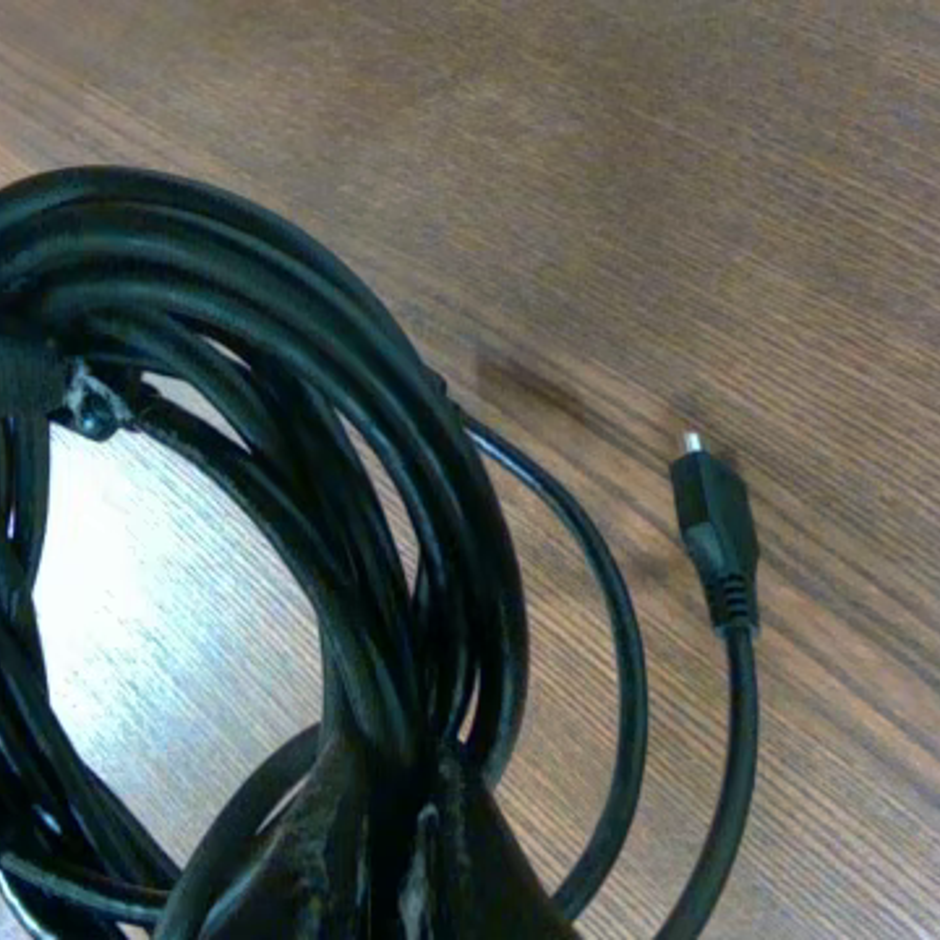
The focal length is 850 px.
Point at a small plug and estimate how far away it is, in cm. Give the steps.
Position in the image: (711, 494)
Edges: (681, 542), (753, 527)
Size in pixels = √((753 − 681)² + (542 − 527)²) = 74 px
Physical size ≈ 1.8 cm
Depth = focal length × physical size ÷ size in pixels = 850 × 1.8 ÷ 74 = 20.7 cm
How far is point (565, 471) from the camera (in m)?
0.227
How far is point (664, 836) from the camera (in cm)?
20.4
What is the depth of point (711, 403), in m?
0.216
